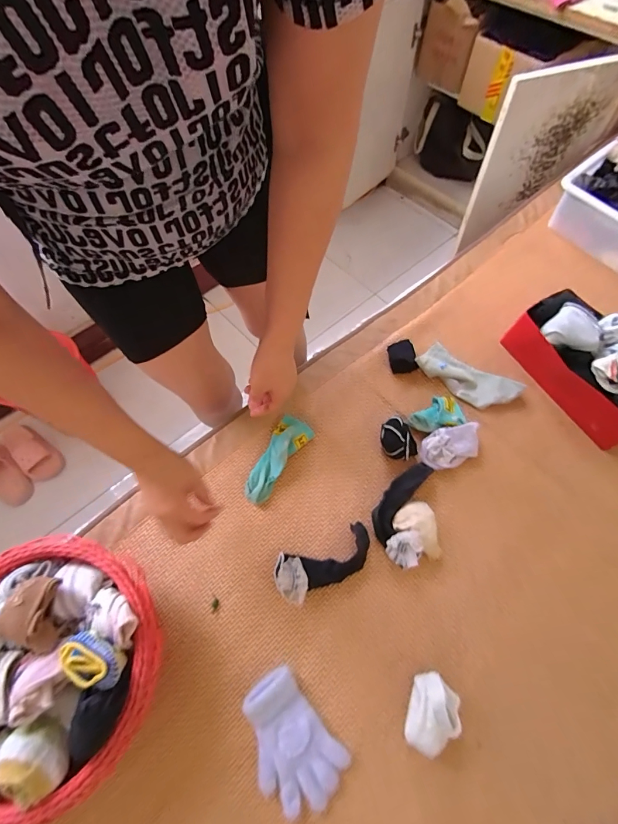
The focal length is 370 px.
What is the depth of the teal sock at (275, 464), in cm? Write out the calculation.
Endpoints: (303, 421), (246, 498)
Real size ≈ 16.4 cm
Size in the image = √((303 - 246)² + (498 - 421)²) = 96 px
Depth = focal length × real size / size in the image = 370 × 16.4 / 96 = 63.2 cm
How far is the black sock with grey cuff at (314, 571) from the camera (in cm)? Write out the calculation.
Endpoints: (275, 583), (370, 543)
Real size ≈ 15.8 cm
Size in the image = √((370 - 275)² + (583 - 543)²) = 103 px
Depth = focal length × real size / size in the image = 370 × 15.8 / 103 = 56.8 cm
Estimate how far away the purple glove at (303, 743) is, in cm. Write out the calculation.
Endpoints: (248, 692), (328, 804)
Real size ≈ 17.6 cm
Size in the image = √((328 - 248)² + (804 - 692)²) = 138 px
Depth = focal length × real size / size in the image = 370 × 17.6 / 138 = 47.2 cm
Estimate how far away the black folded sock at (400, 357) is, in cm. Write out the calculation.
Endpoints: (398, 340), (405, 374)
Real size ≈ 6.8 cm
Size in the image = √((405 - 398)² + (374 - 340)²) = 35 px
Depth = focal length × real size / size in the image = 370 × 6.8 / 35 = 71.9 cm
